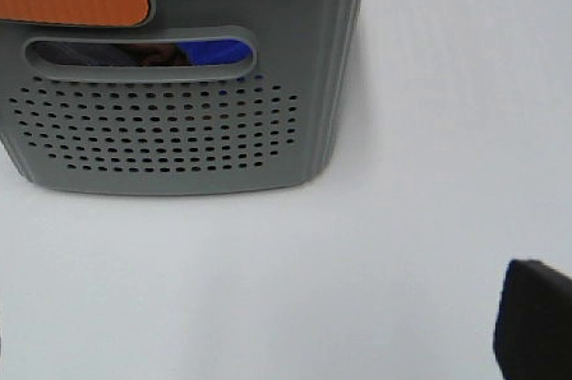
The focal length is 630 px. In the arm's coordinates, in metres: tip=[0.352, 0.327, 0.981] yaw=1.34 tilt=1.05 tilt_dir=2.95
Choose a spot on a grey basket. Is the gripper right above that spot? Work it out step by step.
Grey basket: at (173, 126)
Spot straight below the gripper: below the image
Error right in the image ≈ -0.051 m
Error up in the image ≈ 0.196 m
Image right, in the arm's axes = (cos(yaw), sin(yaw)) = (cos(1.34), sin(1.34)) = (0.229, 0.973)
Image up, in the arm's axes = (-sin(yaw), cos(yaw)) = (-0.973, 0.229)
Move = error right * image right + error up * image up = -0.051 * (0.229, 0.973) + 0.196 * (-0.973, 0.229) = (-0.202, -0.005) m
New position = tip + move = (0.352, 0.327) + (-0.202, -0.005) = (0.150, 0.322) m
Length of the move = sqrt((-0.202)^2 + (-0.005)^2) = 0.202 m
Lined up (within 0.02 m)? 0.202 >= 0.02, so no
